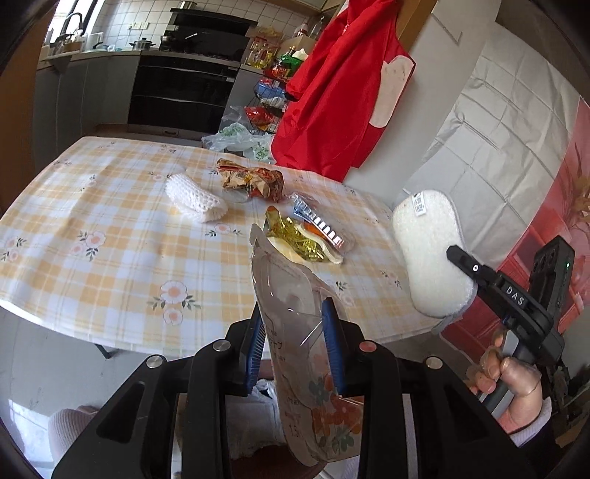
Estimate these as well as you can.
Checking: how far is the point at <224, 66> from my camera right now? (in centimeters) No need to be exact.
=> ~137 cm
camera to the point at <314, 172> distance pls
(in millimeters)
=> ~780 mm
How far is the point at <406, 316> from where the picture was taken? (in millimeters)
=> ~437 mm
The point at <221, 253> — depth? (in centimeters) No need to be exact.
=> ~37 cm
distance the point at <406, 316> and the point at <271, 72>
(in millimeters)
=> ~1467 mm
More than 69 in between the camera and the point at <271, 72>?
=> no
